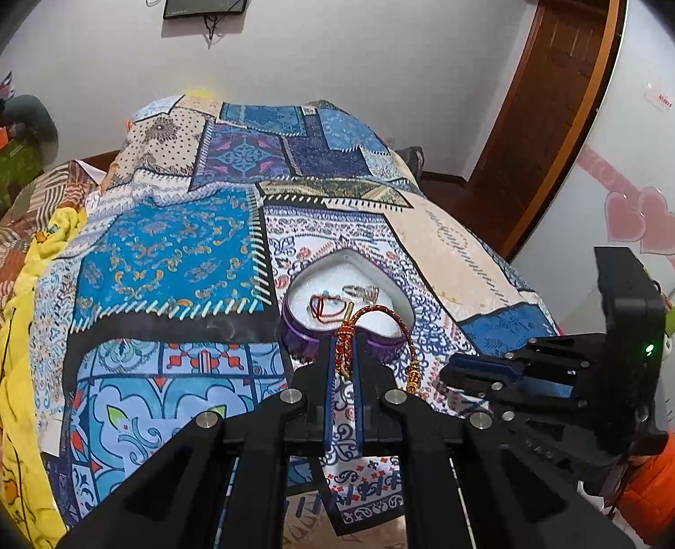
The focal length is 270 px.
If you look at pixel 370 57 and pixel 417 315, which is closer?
pixel 417 315

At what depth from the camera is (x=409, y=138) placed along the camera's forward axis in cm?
170.6

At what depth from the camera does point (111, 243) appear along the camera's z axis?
0.725ft

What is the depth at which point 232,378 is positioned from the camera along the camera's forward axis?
0.566ft

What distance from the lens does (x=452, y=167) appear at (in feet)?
6.719

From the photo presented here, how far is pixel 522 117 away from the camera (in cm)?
141.3

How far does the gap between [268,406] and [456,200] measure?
7.234 ft

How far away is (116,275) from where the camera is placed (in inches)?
7.82

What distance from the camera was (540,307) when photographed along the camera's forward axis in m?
0.344

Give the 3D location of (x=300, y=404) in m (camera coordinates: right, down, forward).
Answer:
(-0.012, 0.040, 0.076)

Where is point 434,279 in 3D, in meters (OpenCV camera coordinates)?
(0.115, 0.006, 0.310)

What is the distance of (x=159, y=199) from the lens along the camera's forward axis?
1.237 ft

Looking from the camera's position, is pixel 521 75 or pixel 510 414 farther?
pixel 521 75

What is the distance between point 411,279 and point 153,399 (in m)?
0.272

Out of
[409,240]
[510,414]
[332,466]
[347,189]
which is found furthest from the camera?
[347,189]

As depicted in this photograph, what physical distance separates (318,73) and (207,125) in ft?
3.303

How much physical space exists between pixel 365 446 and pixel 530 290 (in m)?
0.440

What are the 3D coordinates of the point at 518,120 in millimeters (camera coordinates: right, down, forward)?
(1327, -1140, 1457)

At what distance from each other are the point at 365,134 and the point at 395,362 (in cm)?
74.0

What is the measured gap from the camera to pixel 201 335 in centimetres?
19.0

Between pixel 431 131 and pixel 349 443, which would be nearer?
pixel 349 443

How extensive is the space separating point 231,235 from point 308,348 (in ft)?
0.554

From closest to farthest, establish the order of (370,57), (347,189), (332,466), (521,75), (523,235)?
1. (332,466)
2. (347,189)
3. (523,235)
4. (370,57)
5. (521,75)
